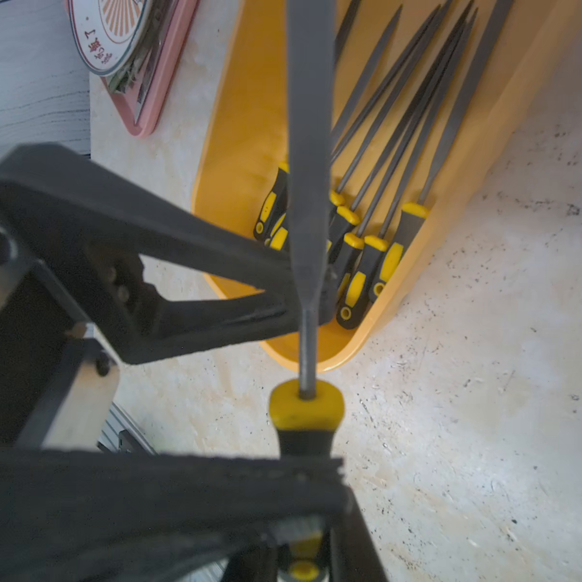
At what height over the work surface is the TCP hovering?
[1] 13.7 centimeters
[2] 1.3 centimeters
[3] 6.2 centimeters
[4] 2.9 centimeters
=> 1
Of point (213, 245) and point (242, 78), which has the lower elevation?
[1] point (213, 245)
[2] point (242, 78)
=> 2
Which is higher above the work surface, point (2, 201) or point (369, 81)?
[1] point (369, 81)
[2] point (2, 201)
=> 2
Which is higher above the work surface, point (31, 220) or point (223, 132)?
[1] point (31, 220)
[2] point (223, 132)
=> 1
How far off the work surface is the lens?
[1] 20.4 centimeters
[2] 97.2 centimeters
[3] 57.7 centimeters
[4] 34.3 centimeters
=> 1
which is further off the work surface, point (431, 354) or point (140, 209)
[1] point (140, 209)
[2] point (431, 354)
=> 1
